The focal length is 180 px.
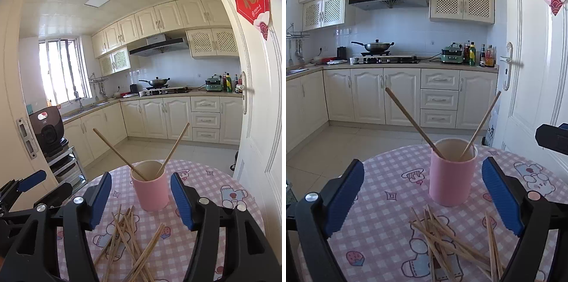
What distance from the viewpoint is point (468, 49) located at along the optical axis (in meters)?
1.82

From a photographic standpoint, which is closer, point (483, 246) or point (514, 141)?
point (483, 246)

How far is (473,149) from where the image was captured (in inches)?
12.50

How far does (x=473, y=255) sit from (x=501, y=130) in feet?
2.69

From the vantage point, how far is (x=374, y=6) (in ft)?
5.49

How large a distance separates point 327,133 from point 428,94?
127.4cm

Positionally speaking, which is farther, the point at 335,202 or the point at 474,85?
the point at 474,85

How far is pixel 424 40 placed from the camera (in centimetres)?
203.8

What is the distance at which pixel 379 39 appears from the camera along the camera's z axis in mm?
2048

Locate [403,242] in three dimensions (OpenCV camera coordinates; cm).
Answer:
(-3.5, 16.4, 25.6)

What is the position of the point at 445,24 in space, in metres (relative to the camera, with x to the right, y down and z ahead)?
(0.239, -1.435, 1.909)

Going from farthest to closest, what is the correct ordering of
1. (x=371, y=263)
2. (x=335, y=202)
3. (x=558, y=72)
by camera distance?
(x=558, y=72) → (x=371, y=263) → (x=335, y=202)

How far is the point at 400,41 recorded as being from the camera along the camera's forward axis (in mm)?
2055

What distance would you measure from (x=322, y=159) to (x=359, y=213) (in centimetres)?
148.2

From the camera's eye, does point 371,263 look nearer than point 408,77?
Yes

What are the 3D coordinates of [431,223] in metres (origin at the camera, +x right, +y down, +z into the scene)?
(0.009, 0.143, 0.291)

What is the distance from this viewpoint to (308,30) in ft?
5.77

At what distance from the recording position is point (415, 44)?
2.06 m

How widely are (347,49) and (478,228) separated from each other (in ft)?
8.55

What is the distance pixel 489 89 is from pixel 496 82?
3.97 inches

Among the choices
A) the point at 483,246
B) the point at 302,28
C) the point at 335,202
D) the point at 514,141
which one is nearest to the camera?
the point at 335,202

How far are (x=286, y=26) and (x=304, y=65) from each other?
65.9cm

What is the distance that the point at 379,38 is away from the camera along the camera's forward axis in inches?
80.33
